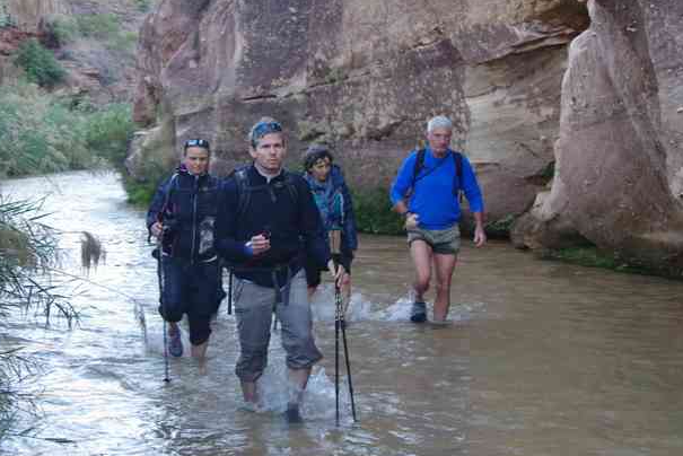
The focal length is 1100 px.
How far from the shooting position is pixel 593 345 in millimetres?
8398

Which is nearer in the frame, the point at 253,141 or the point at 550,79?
the point at 253,141

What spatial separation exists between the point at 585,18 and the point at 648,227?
372 centimetres

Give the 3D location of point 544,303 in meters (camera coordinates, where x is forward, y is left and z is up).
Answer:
(10.30, -1.87, -0.69)

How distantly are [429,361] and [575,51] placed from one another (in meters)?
5.07

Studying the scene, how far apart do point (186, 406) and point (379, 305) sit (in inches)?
153

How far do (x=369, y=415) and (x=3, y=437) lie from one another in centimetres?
215

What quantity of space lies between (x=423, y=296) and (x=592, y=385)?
3.48m

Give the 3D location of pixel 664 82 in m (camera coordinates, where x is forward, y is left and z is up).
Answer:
(7.77, -2.24, 1.01)

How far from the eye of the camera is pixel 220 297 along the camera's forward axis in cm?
834

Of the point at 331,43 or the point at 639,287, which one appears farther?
the point at 331,43

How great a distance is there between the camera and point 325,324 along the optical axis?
399 inches

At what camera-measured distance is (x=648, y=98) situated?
9.47 meters

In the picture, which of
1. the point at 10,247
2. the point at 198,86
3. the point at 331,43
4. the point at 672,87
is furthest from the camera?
the point at 198,86

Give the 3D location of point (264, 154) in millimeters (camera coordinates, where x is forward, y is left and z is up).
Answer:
(6376, 446, 430)

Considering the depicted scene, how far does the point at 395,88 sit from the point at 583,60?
532 cm

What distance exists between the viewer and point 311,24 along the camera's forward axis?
19050 mm

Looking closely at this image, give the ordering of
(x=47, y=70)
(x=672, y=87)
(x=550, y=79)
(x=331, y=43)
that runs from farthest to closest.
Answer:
(x=47, y=70) → (x=331, y=43) → (x=550, y=79) → (x=672, y=87)

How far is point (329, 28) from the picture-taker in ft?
60.5

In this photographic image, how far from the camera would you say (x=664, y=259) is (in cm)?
1109

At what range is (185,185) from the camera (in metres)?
8.18

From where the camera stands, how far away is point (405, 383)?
297 inches

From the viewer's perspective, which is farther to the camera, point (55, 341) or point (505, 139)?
point (505, 139)
